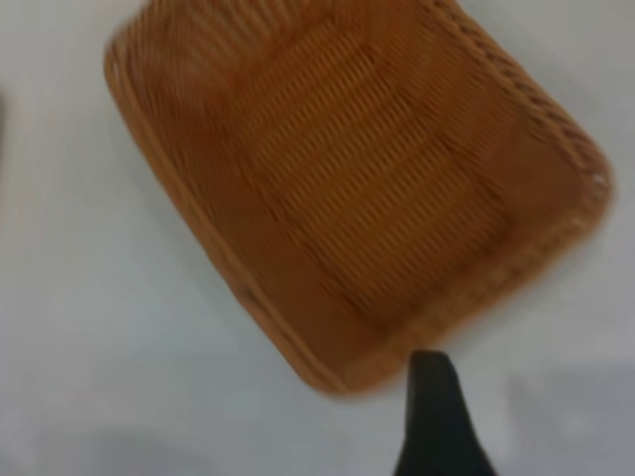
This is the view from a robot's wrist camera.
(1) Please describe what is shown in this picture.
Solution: A blurry view from above shows an empty brown basket resting on a pale surface, with a dark gripper finger visible at the bottom edge.
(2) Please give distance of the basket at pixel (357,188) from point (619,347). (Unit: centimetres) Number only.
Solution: 19.4
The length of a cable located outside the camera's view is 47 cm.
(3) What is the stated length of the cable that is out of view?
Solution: 47 cm
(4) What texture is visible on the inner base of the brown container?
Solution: A woven texture
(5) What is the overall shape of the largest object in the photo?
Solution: Rectangular with rounded corners
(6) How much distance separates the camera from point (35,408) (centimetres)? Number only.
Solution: 47.6
